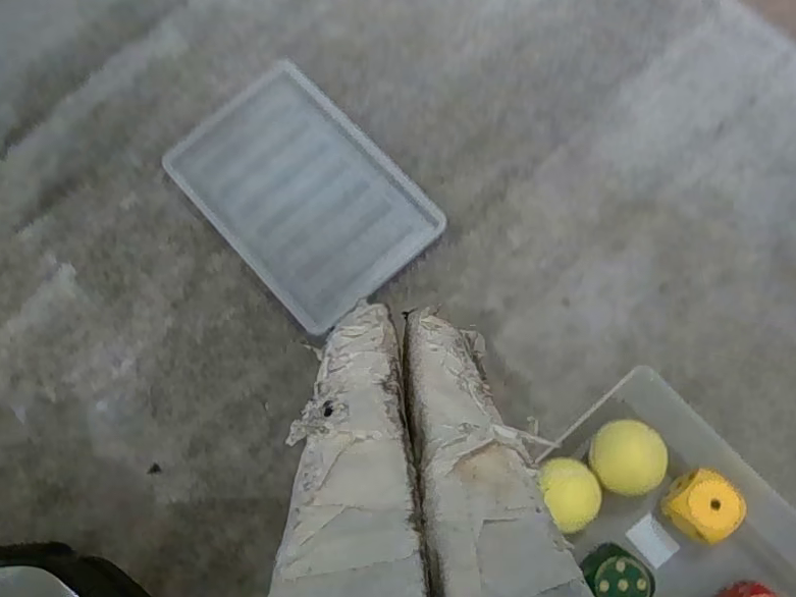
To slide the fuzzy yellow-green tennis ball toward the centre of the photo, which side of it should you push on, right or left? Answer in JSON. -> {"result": "right"}
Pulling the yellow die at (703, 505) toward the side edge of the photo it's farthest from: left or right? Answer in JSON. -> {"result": "left"}
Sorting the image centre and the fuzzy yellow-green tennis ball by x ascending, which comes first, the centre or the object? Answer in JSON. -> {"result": "the centre"}
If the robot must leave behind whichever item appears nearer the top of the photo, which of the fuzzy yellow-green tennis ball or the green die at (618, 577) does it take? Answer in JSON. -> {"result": "the green die"}
